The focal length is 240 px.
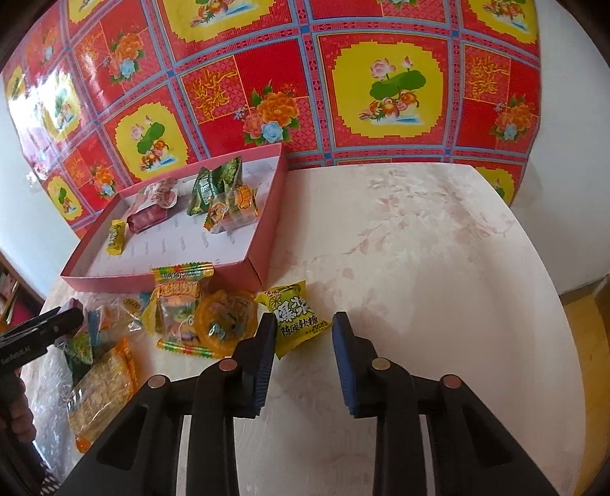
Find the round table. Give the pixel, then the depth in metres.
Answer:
(422, 269), 0.142 metres

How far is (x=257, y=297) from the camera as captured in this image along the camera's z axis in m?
0.13

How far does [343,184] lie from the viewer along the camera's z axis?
22.5 cm

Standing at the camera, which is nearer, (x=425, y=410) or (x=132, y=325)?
(x=425, y=410)

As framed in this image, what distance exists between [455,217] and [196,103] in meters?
0.28

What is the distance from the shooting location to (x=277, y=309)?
0.400ft

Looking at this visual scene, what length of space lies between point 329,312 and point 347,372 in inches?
2.52

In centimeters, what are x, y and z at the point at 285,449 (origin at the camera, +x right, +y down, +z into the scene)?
(-1.0, 10.0, 8.7)

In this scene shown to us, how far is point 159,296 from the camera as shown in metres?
0.13

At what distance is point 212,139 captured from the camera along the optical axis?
0.25 m

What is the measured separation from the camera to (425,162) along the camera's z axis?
0.25 m

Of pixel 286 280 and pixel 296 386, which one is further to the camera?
pixel 286 280

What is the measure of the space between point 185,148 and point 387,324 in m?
0.29

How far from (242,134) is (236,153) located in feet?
0.08

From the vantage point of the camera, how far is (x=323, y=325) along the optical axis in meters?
0.12

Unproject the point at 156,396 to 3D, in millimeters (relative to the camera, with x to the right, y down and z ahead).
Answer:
(-46, 45, 52)

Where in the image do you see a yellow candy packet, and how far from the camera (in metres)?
(296,319), 0.118 metres

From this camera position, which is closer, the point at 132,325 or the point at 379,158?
the point at 132,325

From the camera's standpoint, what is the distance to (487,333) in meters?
0.10

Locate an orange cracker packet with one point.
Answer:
(103, 389)
